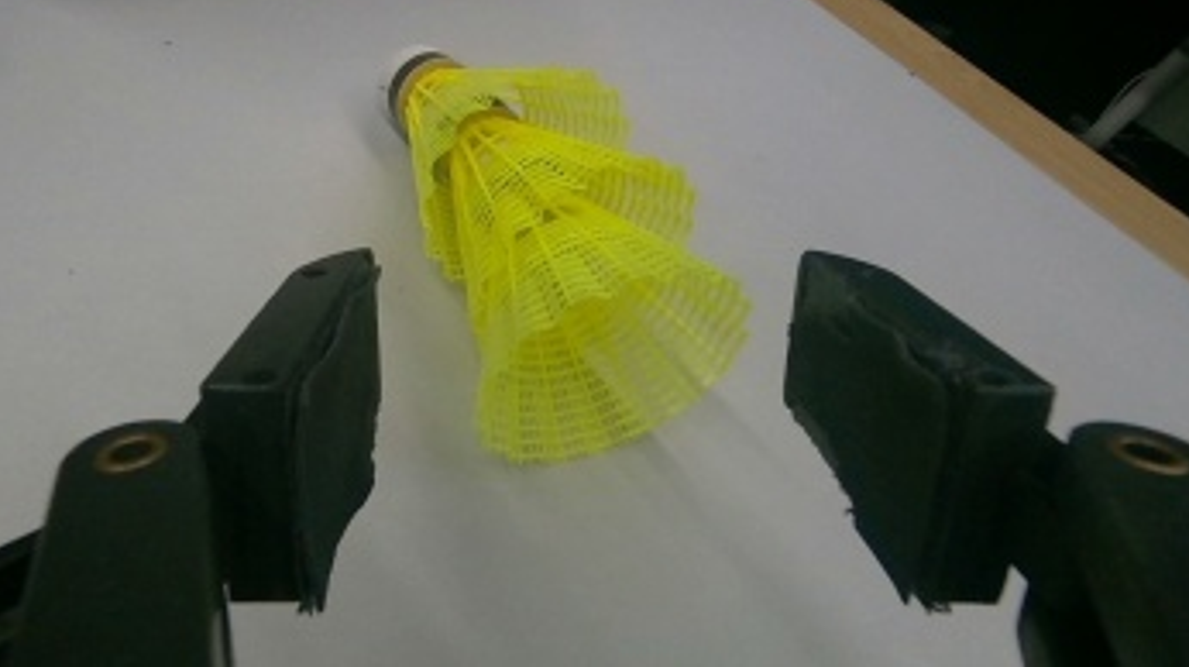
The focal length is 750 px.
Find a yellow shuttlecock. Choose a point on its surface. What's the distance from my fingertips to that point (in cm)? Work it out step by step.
Where the fingertips would meet: pixel (579, 297), depth ~ 11.2 cm
Yellow shuttlecock: pixel (606, 314), depth ~ 19.4 cm
Forward = object depth - fingertip depth = 19.4 - 11.2 = 8.2 cm
Right of the fingertips ~ 1.3 cm
Down from the fingertips ~ 0.9 cm
Total distance = sqrt(forward**2 + right**2 + down**2) = sqrt(8.2**2 + 1.3**2 + 0.9**2) = 8.4 cm
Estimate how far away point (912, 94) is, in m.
0.339
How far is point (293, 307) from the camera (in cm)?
8.3
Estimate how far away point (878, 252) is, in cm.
26.2
